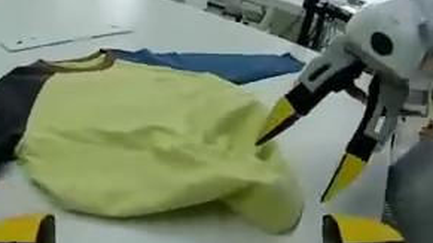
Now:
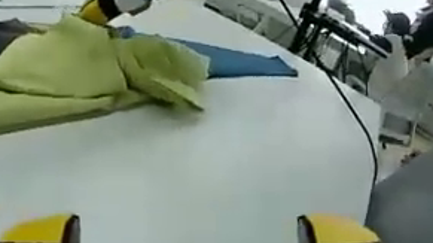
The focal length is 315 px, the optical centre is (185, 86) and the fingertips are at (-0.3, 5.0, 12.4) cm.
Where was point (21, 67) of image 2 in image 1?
[59, 109]
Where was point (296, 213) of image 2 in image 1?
[322, 213]
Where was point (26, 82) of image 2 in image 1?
[67, 124]
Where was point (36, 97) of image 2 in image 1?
[82, 137]
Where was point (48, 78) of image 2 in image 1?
[87, 116]
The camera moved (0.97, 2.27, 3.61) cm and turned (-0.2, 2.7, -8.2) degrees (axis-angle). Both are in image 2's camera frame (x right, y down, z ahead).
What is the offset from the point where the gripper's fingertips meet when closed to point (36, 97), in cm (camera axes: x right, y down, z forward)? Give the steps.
In image 1: (82, 137)
Lens distortion: too large to triangulate
Depth by eye ≈ 25.2 cm
Right of the camera ≈ -13.0 cm
Down from the camera ≈ 1.0 cm
From the fingertips = (right, down, depth) - fingertips = (-13.0, 1.0, 25.2) - (-0.3, 5.0, 12.4) = (-12.7, -4.0, 12.8) cm
Between the fingers? no
